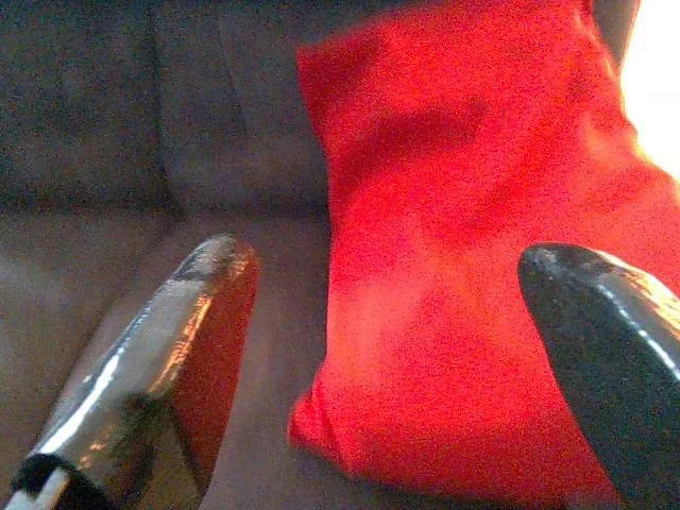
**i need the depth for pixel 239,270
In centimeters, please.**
Around 8.3 centimeters.

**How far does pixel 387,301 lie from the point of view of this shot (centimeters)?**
Around 34.8 centimeters.

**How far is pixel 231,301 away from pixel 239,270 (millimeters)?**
Around 8 millimeters.

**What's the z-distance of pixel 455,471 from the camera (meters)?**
Around 0.273 meters.

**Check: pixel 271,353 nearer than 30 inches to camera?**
Yes.

